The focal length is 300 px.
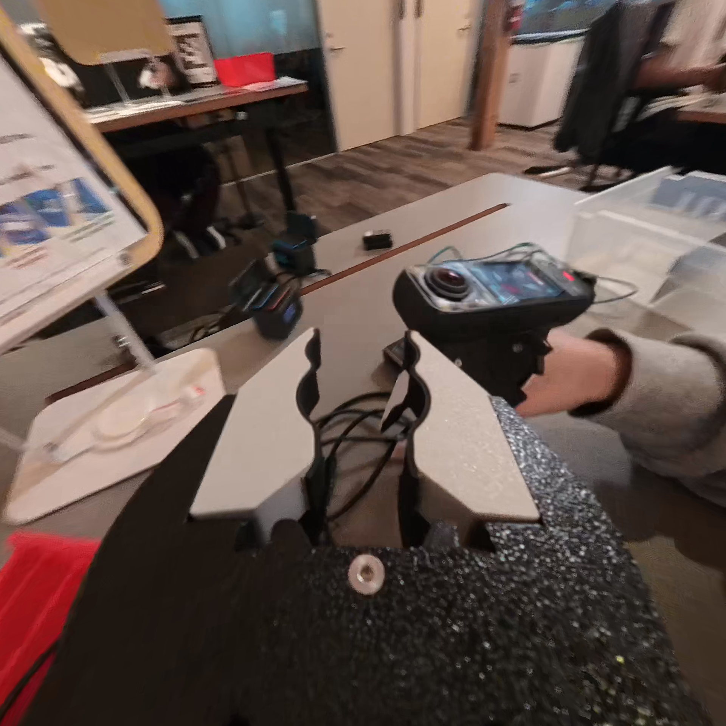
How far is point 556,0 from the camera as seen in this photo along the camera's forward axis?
12.294 feet

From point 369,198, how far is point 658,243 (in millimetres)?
2688

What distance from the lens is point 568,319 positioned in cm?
17.7

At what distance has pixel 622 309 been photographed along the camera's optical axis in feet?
1.383

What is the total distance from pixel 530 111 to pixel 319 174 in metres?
2.591

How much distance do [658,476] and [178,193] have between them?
79.41 inches

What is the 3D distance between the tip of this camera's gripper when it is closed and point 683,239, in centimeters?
43.3

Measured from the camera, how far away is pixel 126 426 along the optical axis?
1.156 feet

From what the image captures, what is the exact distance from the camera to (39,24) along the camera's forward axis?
84.37 inches

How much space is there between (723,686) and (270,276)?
25.89 inches

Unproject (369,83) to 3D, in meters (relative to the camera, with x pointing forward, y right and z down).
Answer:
(3.562, 0.073, -3.265)

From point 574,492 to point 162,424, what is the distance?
1.345 feet

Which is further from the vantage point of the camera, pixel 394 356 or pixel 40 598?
pixel 394 356

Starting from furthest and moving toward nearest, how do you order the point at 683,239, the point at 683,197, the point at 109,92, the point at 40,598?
1. the point at 109,92
2. the point at 683,197
3. the point at 683,239
4. the point at 40,598

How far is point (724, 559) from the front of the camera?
229 millimetres

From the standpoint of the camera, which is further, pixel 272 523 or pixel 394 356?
pixel 394 356

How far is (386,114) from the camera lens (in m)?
3.885

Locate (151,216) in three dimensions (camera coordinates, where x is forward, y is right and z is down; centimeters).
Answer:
(33.6, -23.3, -16.1)

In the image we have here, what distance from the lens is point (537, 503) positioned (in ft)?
0.211

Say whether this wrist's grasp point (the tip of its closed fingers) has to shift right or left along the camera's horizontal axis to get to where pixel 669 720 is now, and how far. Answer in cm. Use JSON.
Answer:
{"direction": "right", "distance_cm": 3.9}

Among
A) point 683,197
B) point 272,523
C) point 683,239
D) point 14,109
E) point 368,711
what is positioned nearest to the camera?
point 368,711

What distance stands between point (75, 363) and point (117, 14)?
132.3cm

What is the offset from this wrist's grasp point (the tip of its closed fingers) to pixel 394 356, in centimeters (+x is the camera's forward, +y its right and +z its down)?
(22.0, 3.9, 0.7)

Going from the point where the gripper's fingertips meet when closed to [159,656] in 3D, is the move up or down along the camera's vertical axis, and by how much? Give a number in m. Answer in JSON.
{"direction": "down", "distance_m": 0.055}

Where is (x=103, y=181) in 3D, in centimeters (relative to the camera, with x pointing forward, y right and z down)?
(29.7, -25.3, -17.7)

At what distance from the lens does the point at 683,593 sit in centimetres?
21.8
